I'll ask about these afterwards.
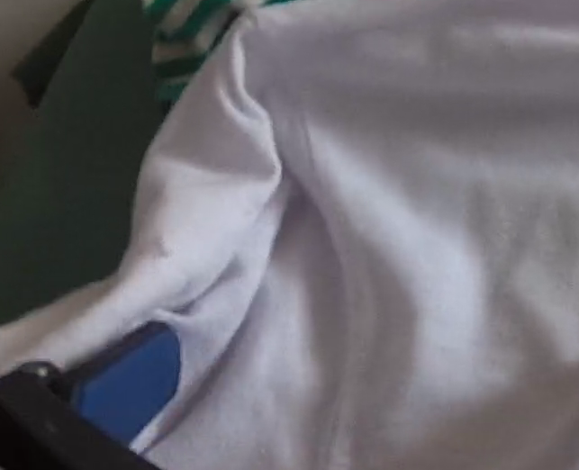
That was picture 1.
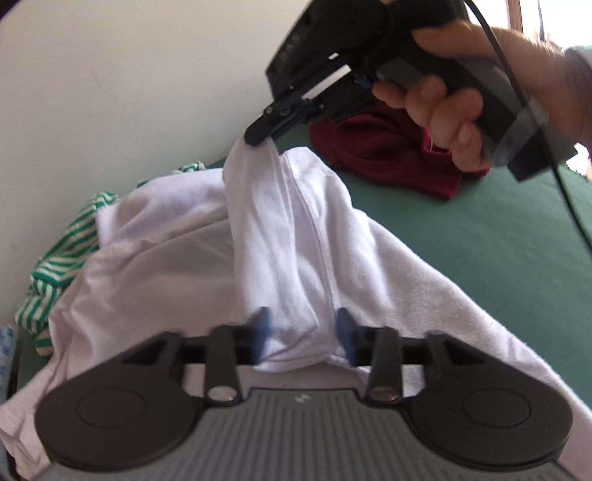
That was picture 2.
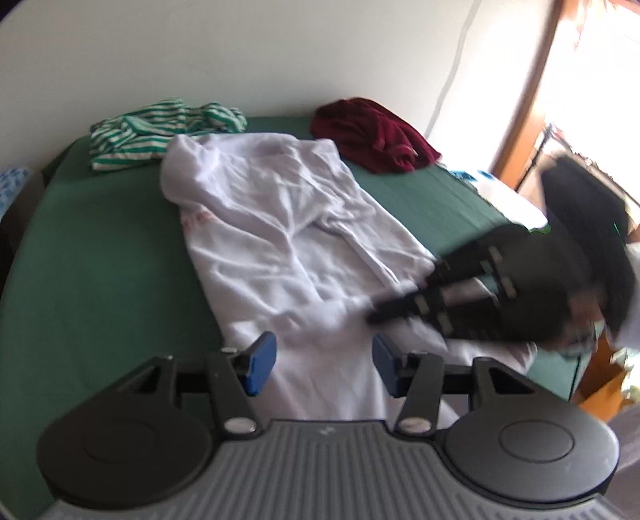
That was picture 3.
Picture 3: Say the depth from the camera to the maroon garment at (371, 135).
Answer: That's 0.559 meters.
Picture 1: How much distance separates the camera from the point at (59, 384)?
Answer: 0.106 meters.
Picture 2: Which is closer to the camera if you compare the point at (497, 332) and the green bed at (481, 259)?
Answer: The closer one is the point at (497, 332).
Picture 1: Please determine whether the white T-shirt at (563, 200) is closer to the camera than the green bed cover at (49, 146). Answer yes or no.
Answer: Yes
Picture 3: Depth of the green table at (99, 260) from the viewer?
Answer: 0.236 meters or so.
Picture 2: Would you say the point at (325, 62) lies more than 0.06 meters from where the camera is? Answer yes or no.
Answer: Yes
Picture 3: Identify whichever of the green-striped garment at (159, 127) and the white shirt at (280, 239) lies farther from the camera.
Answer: The green-striped garment, I'd say.
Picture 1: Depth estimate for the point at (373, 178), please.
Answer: About 0.184 meters.
